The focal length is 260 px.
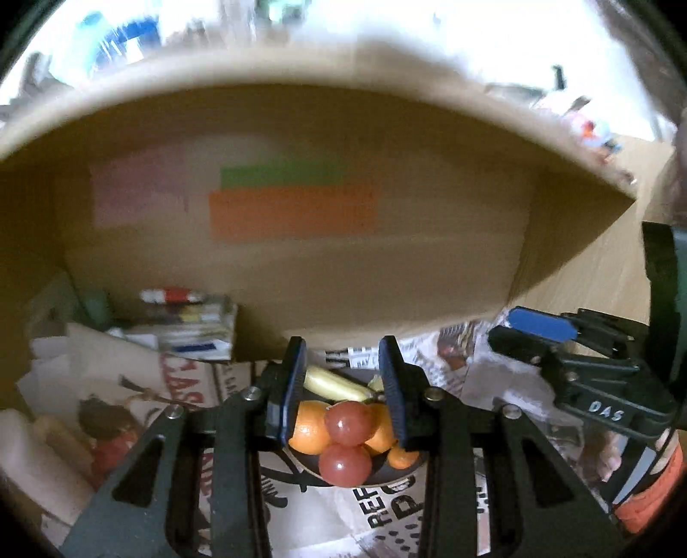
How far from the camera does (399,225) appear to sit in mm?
347

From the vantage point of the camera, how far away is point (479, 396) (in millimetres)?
330

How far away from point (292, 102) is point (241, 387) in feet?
1.046

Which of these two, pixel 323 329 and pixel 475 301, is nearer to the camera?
pixel 323 329

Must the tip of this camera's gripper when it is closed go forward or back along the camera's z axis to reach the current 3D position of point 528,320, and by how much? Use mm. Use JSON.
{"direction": "forward", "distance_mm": 31}

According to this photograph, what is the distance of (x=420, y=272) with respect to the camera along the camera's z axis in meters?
0.388

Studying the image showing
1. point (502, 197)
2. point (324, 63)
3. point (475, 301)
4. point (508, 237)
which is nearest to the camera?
point (324, 63)

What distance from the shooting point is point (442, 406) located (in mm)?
71

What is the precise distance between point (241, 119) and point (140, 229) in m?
0.181

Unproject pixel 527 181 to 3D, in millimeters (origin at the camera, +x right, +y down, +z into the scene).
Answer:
(328, -170, 366)

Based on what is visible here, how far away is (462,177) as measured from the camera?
33.7cm

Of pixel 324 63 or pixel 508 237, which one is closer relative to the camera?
pixel 324 63

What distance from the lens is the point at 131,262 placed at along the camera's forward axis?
0.262 m

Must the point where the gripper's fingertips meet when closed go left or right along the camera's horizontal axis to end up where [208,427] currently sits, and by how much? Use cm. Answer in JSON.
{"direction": "left", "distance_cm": 4.2}

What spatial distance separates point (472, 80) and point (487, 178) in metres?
0.322

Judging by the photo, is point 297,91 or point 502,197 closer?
point 297,91

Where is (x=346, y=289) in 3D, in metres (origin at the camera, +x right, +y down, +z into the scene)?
(0.004, 0.018, 0.366)

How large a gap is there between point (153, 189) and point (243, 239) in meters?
0.133

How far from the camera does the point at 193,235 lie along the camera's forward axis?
0.914 ft

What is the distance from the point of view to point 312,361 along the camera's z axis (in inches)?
14.56

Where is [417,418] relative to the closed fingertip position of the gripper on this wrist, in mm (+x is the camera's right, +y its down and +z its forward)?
(23, 9, -60)

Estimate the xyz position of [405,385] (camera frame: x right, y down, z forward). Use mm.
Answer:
(21, 38, 84)

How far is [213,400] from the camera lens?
0.763 feet

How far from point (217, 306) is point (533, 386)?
49.7cm

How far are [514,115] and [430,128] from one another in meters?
0.231

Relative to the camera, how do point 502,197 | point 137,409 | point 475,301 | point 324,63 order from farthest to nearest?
point 475,301, point 502,197, point 137,409, point 324,63

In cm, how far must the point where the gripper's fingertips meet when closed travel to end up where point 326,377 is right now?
20.7
